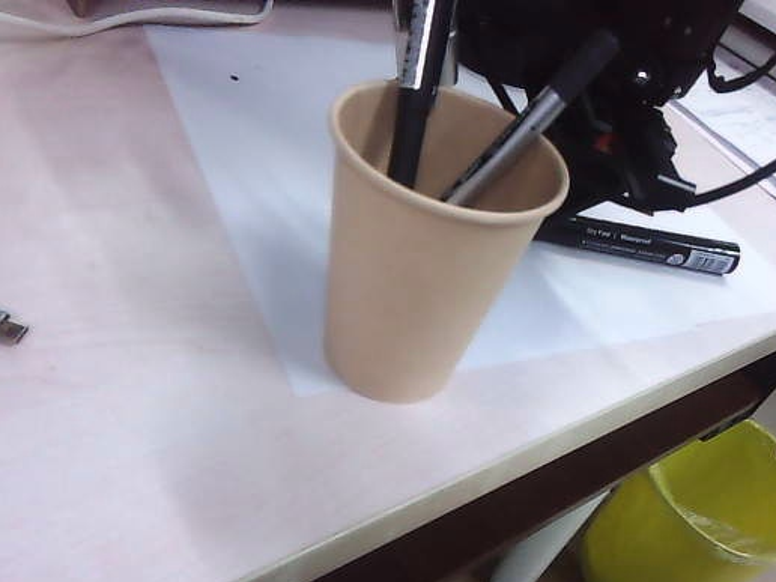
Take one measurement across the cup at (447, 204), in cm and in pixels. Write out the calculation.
True span ≈ 10.3 cm
Edges: (443, 386), (451, 89)
Span in the image = sqrt((451 - 443)^2 + (386 - 89)^2) = 297 px
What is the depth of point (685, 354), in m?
0.32
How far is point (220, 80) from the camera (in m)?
0.38
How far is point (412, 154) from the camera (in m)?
0.22
